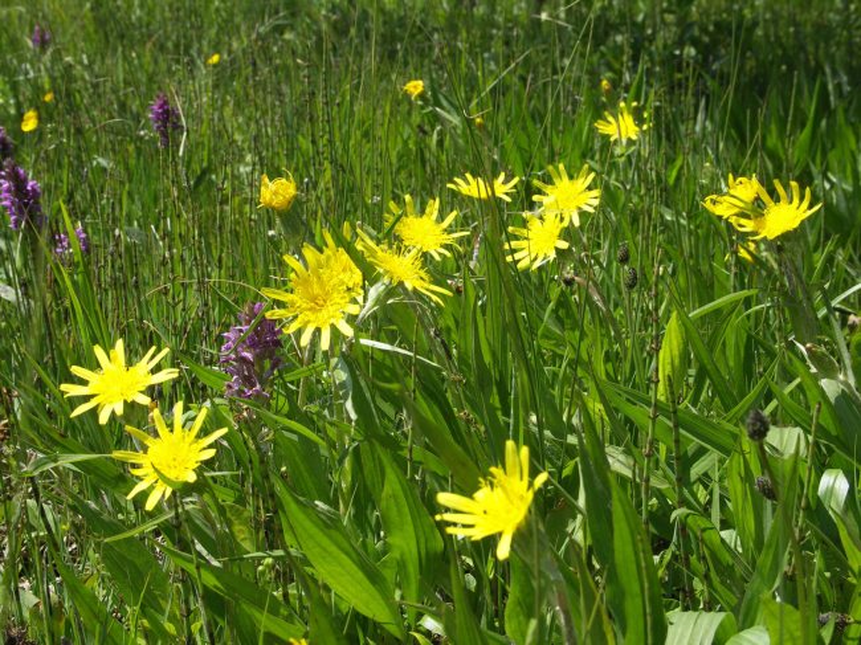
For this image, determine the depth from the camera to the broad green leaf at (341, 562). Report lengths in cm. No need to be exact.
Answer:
68 cm.
